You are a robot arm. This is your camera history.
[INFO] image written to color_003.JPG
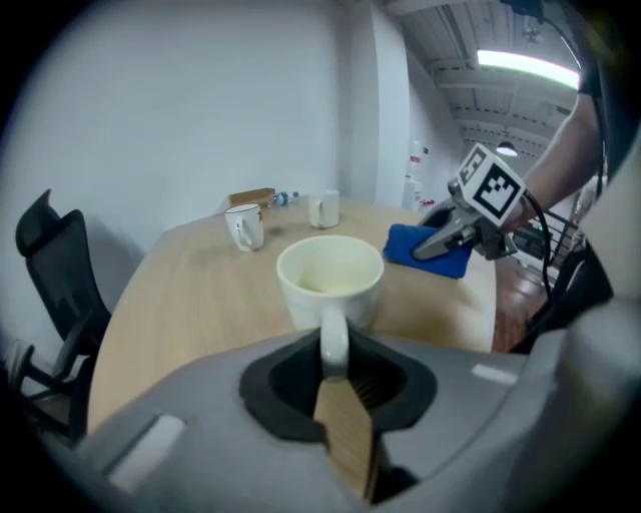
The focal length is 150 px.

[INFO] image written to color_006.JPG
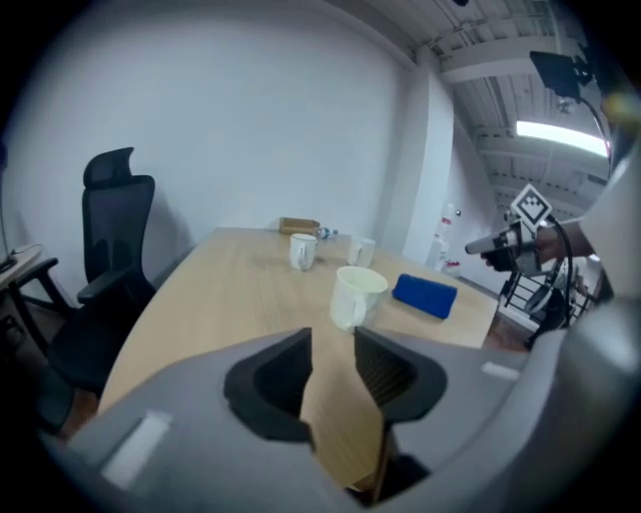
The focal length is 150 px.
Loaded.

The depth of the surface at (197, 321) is 184 mm.
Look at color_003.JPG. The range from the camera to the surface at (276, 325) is 162 mm.
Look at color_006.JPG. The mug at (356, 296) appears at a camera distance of 214 mm.
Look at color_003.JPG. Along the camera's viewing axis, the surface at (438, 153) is 2262 mm out.
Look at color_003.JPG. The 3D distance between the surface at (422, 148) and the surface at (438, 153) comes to 934 mm.
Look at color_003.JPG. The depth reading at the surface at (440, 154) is 2341 mm.
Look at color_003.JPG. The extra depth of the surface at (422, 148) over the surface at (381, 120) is 1034 mm.
